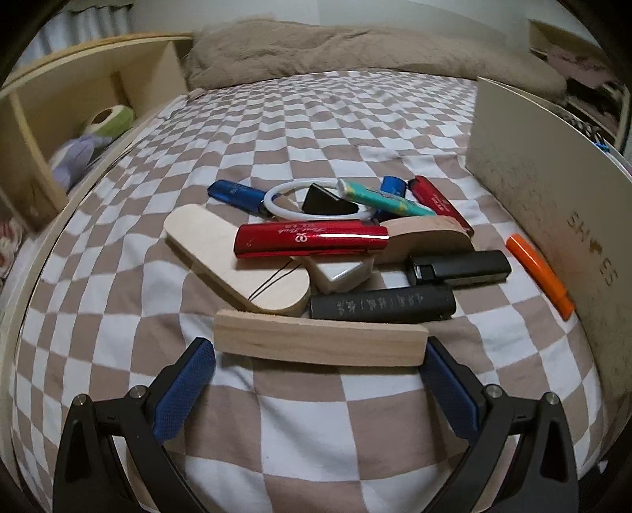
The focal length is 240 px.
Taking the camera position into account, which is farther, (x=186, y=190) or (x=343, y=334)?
(x=186, y=190)

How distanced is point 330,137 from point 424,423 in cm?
31.4

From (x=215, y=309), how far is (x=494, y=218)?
23.0cm

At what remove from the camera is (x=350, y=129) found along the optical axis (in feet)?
0.985

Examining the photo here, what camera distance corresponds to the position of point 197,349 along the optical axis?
93 mm

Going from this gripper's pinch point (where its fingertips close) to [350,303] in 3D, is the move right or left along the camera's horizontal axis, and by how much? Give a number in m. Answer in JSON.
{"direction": "right", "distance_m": 0.019}

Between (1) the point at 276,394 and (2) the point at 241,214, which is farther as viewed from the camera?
(2) the point at 241,214

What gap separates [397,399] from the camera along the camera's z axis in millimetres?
94

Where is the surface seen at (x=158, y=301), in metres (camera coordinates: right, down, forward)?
(-0.095, 0.019, 0.126)

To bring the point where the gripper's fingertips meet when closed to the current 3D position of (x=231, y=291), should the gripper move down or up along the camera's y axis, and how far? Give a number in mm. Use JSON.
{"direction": "up", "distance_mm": 24}

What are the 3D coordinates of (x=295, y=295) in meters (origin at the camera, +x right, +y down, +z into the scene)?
(-0.009, 0.012, 0.117)

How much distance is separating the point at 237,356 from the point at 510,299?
6.59 inches

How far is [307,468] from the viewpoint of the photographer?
7.6 centimetres

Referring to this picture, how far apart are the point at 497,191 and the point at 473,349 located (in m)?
0.183

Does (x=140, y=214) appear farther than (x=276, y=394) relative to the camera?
Yes

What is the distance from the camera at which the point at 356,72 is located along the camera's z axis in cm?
60.6

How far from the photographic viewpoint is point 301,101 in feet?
1.328

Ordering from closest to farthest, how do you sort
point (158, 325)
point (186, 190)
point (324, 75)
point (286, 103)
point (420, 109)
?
point (158, 325), point (186, 190), point (420, 109), point (286, 103), point (324, 75)

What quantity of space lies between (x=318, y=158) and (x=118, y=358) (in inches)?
9.95

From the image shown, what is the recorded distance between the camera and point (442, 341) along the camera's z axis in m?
0.108

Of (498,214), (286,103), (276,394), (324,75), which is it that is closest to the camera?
(276,394)

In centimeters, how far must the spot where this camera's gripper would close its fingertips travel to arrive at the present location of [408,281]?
6.4

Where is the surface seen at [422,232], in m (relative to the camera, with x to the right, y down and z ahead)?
(0.063, -0.022, 0.129)

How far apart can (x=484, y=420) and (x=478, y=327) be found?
0.235ft

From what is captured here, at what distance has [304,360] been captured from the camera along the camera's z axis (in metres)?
0.100

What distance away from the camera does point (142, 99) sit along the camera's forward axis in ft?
1.860

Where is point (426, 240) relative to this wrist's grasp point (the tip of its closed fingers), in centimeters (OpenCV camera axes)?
(6.7, -5.3, 0.2)
